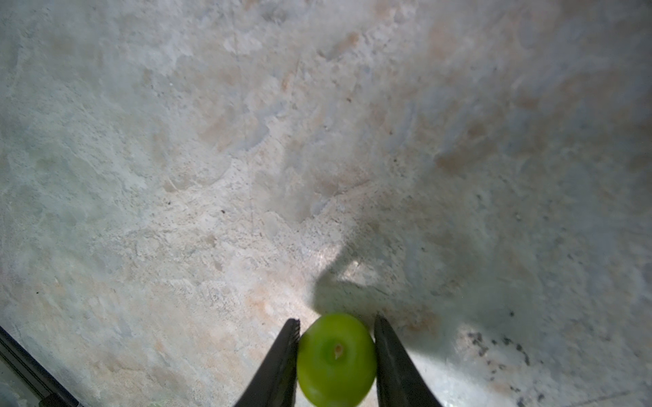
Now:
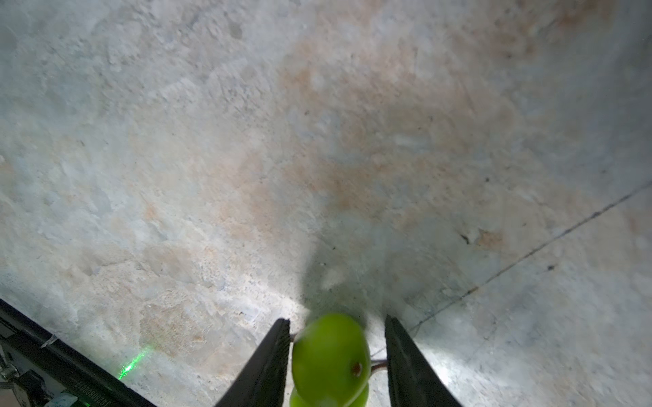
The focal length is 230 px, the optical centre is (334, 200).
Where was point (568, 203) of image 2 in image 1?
out of view
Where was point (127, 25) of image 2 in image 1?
[150, 240]
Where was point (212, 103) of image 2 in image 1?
[203, 298]
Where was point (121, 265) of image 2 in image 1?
[135, 372]
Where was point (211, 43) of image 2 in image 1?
[202, 267]
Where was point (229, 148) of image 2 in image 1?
[214, 326]
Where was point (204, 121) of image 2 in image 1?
[197, 306]
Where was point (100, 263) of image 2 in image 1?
[120, 366]
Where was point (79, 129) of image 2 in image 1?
[113, 283]
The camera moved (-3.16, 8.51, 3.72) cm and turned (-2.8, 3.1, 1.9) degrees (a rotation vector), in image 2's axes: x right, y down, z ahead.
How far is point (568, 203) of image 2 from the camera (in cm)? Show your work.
In image 1: out of view, so can't triangulate
Depth by eye ≈ 6.8 cm
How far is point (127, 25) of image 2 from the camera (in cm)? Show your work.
In image 1: (150, 240)
Lens distortion: small, but non-square pixels can throw off triangulation
Depth by eye ≈ 9.2 cm
